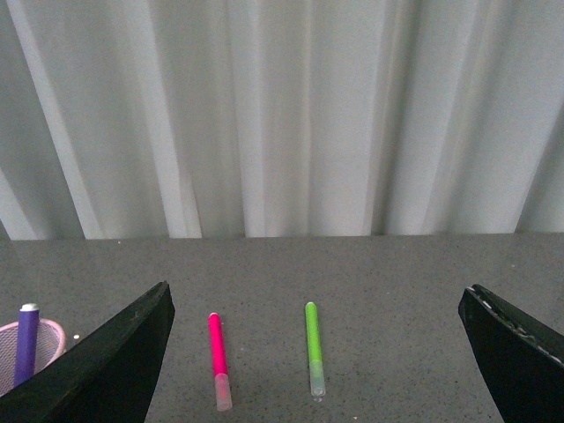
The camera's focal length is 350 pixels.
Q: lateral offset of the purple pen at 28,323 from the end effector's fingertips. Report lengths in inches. Left by 8.5 inches.
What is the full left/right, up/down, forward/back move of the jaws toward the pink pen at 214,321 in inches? Left by 3.8 inches, down by 10.9 inches and forward by 9.8 inches.
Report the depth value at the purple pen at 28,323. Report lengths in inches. 11.3 inches.
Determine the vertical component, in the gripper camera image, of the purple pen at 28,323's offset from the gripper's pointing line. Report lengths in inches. Down by 5.9 inches.
